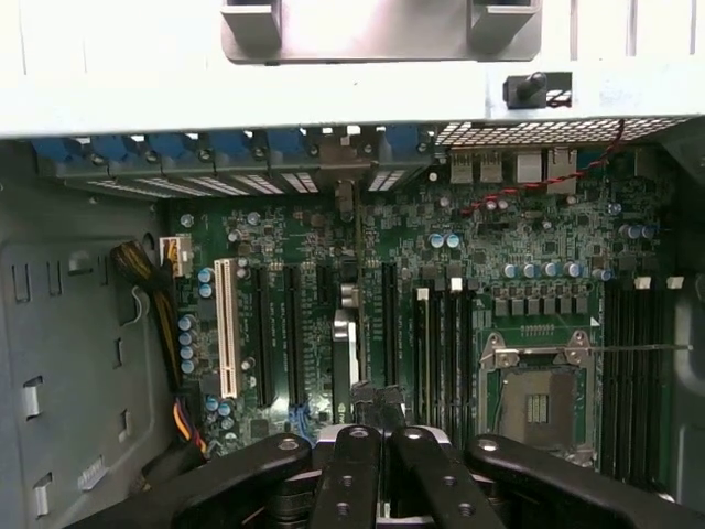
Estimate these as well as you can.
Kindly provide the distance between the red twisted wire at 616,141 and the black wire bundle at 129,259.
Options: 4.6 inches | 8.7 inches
8.7 inches
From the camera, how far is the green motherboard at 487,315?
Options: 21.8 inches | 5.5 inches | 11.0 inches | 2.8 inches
11.0 inches
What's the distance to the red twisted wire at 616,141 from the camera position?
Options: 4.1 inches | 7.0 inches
7.0 inches
